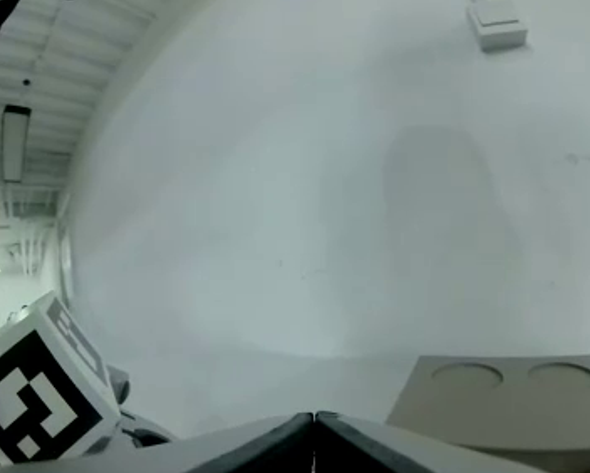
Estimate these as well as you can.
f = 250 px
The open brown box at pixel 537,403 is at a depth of 13.3 cm.
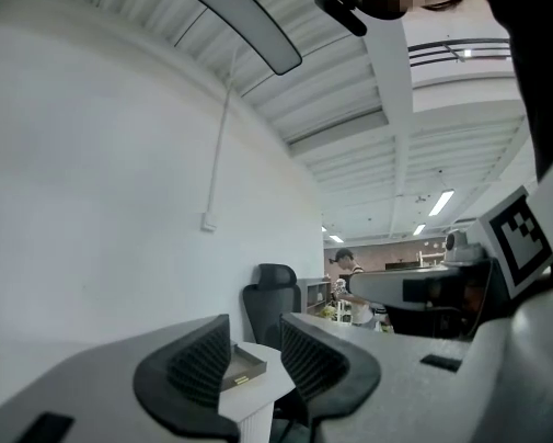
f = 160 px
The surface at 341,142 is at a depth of 167.7 cm.
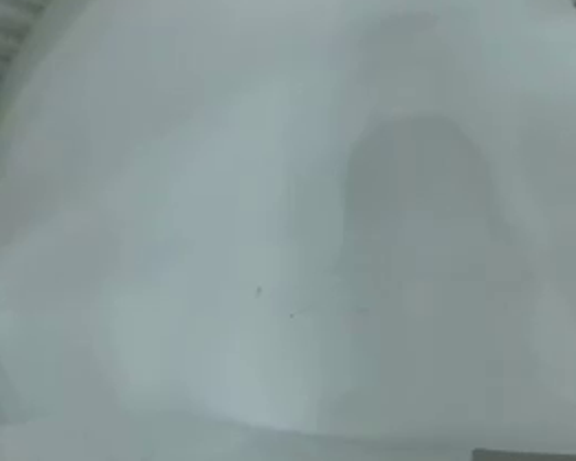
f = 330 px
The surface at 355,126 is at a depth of 41.9 cm.
